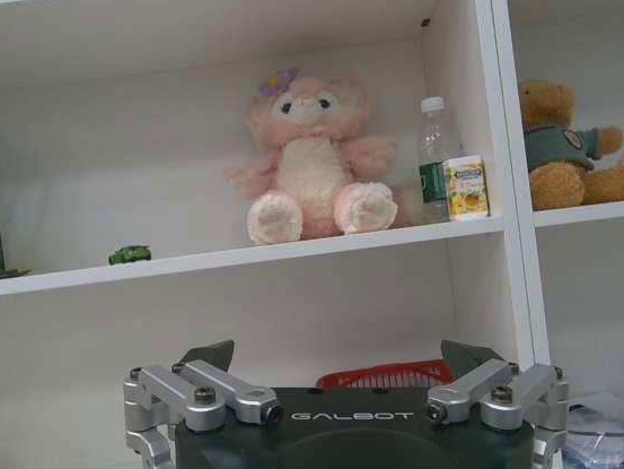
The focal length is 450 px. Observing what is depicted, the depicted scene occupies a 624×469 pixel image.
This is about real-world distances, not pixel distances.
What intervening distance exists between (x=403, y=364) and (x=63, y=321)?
1.948ft

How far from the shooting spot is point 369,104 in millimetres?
712

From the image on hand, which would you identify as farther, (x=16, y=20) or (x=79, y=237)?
(x=79, y=237)

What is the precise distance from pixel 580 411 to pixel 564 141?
40.9 cm

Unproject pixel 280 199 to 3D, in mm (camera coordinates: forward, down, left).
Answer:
(549, -43, 39)

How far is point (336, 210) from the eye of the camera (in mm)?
589

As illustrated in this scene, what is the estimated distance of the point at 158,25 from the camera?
623 mm

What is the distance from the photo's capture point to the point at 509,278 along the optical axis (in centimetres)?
53.0

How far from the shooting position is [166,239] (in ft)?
2.521

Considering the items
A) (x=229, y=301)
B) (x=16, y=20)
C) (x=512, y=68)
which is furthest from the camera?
(x=229, y=301)

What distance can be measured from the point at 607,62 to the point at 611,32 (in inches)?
2.07

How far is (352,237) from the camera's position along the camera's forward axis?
1.727 ft

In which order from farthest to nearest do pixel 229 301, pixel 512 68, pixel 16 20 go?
1. pixel 229 301
2. pixel 16 20
3. pixel 512 68

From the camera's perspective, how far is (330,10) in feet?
2.120

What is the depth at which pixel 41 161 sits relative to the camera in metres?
0.773

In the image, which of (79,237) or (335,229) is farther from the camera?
(79,237)

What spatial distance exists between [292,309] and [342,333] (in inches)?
3.79

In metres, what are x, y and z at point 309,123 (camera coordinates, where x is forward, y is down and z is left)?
(0.648, -0.160, 0.003)

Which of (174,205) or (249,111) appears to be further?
(174,205)

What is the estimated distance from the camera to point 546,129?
2.160 ft

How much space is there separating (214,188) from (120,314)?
0.902ft

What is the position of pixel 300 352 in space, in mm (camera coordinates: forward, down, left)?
(765, 204, 20)

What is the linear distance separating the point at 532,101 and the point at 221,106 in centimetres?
49.7
